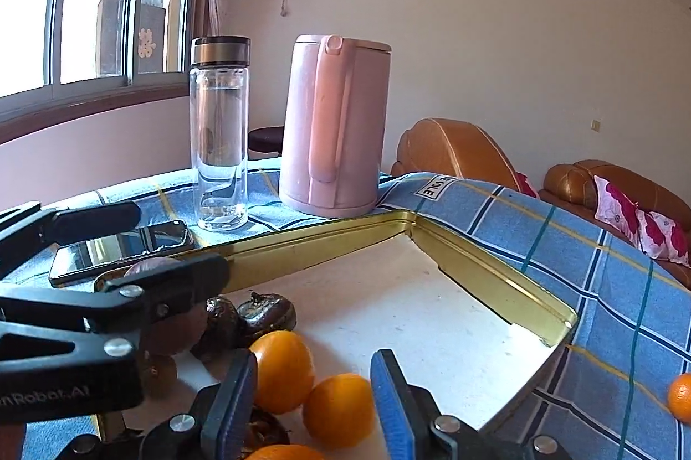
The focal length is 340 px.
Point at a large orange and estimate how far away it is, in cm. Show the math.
Location: (281, 352)
Opposite edges: (279, 330), (286, 412)
Span in the image = sqrt((286 - 279)^2 + (412 - 330)^2) = 82 px
Real span ≈ 4.1 cm
Depth = focal length * real span / span in the image = 340 * 4.1 / 82 = 17.0 cm
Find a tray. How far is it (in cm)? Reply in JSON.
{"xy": [472, 330], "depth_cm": 24.2}
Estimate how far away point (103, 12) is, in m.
1.051
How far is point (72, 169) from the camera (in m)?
1.075
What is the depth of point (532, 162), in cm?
212.7
